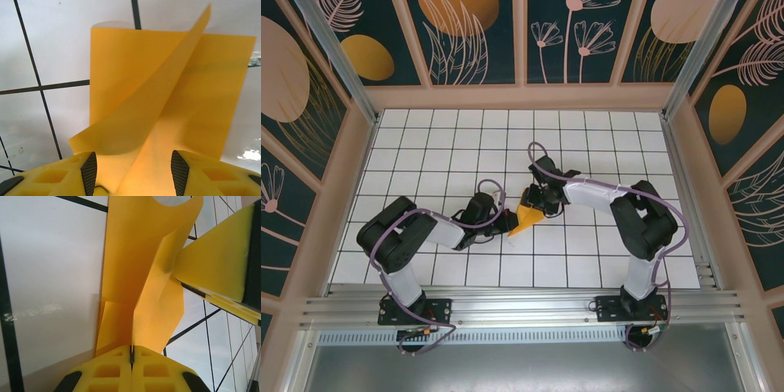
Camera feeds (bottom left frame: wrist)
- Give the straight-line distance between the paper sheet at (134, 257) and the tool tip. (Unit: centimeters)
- Something like 6.3 centimeters.
